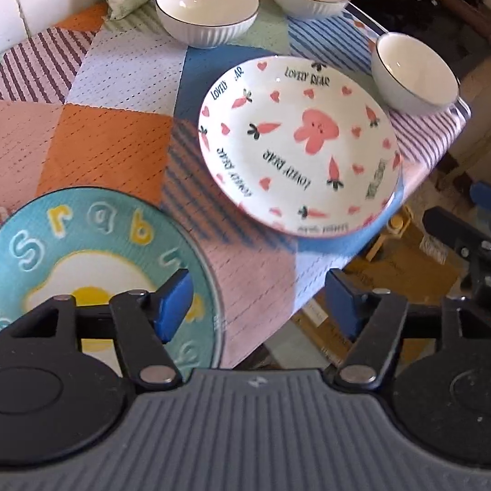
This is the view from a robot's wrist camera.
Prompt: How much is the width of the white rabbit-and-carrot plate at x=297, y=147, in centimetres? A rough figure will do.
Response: Just about 20 centimetres.

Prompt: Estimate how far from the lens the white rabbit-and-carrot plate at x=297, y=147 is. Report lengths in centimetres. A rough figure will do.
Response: Roughly 33 centimetres from the viewpoint.

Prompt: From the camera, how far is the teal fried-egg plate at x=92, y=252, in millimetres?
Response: I'd estimate 248 millimetres.

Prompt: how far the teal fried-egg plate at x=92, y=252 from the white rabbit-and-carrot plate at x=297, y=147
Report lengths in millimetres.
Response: They're about 212 millimetres apart.

